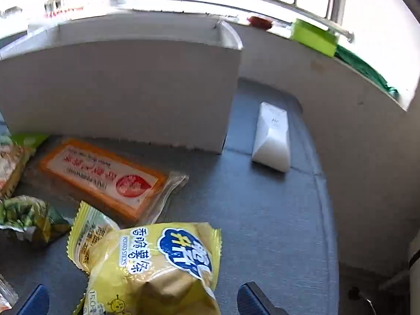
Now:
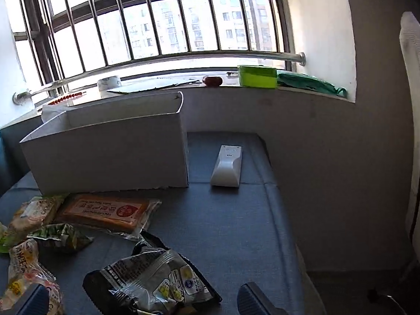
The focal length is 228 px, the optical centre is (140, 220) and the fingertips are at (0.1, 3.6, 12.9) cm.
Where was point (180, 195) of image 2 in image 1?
[211, 167]
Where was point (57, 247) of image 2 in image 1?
[20, 240]
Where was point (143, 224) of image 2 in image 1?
[155, 214]
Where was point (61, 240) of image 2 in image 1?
[26, 233]
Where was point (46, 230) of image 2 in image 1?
[3, 210]
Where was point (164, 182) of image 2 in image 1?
[192, 142]
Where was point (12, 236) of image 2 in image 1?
out of view
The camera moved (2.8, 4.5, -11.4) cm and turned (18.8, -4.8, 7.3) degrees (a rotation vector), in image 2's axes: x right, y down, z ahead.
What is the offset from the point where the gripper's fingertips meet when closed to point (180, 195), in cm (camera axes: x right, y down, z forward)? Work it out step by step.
Match in image 1: (211, 167)
Lens distortion: small
Without the rotation = (211, 167) rotated by (-18.8, 4.8, -7.3) degrees = (228, 232)
Shift in x = 228 − 180 = 48 px
Pixels from centre = 228 − 140 = 88 px
Depth = (focal length × move right − pixels from centre × move ahead) / shift = (228 × 2.8 − 88 × (-11.4)) / 48 = (638.4 − (-1003.2)) / 48 = 1641.6 / 48 = 34.2 cm
Right of the camera = (x − centre x) × depth / focal length = (180 − 140) × 34.2 / 228 = 6.0 cm
Down from the camera = (y − centre y) × depth / focal length = (195 − 220) × 34.2 / 228 = -3.8 cm
From the fingertips = (right, down, depth) − fingertips = (6.0, -3.8, 34.2) − (0.1, 3.6, 12.9) = (5.9, -7.4, 21.3) cm
Would closing now pinch that exact spot? no
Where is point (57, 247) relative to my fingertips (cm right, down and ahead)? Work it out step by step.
Match in image 1: (20, 240)
Lens distortion: large, but it mostly cancels out here
Without the rotation = (20, 240) rotated by (-18.8, 4.8, -7.3) degrees = (42, 333)
Shift in y = 333 − 247 = 86 px
Pixels from centre = 333 − 220 = 113 px
Depth = (focal length × move down − pixels from centre × move ahead) / shift = (228 × 4.5 − 113 × (-11.4)) / 86 = (1026 − (-1288.2)) / 86 = 2314.2 / 86 = 26.9 cm
Right of the camera ≈ -10.4 cm
Down from the camera ≈ 3.4 cm
From the fingertips = (right, down, depth) − fingertips = (-10.4, 3.4, 26.9) − (0.1, 3.6, 12.9) = (-10.5, -0.2, 14.0) cm
Would closing now pinch that exact spot? no
